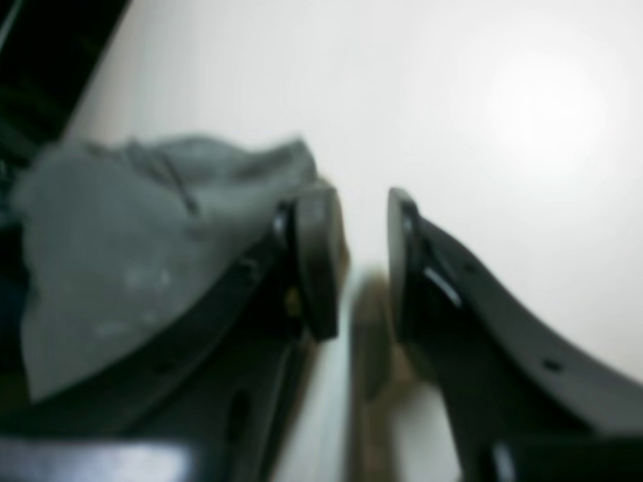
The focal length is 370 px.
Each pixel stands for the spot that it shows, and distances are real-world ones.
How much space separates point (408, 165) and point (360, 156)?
1.14 inches

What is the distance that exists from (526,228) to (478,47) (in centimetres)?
8.3

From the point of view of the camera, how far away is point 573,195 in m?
0.107

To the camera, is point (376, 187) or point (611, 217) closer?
point (611, 217)

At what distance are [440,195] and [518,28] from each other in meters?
0.073

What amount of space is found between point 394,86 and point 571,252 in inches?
4.38

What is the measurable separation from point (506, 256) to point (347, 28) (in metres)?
0.163

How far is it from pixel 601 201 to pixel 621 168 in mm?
12

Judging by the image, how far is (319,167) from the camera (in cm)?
19.3

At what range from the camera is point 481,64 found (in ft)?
0.470

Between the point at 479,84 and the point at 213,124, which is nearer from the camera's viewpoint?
the point at 479,84

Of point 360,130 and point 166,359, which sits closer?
point 166,359

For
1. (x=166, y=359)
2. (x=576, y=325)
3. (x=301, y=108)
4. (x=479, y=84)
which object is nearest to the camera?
(x=166, y=359)

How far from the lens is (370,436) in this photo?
0.137 m

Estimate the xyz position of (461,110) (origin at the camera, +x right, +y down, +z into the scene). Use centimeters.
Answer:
(5.7, -5.3, 14.4)

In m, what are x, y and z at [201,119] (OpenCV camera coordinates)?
(-0.092, -0.095, 0.299)

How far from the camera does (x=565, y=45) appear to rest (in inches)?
4.80

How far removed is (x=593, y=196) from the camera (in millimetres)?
103

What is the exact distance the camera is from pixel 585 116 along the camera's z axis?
0.111 metres

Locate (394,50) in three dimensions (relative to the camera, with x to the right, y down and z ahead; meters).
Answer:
(0.036, -0.094, 0.179)

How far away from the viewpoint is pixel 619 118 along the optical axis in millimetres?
104

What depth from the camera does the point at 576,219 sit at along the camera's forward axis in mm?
105

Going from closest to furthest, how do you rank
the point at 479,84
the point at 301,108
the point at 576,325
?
the point at 576,325 → the point at 479,84 → the point at 301,108
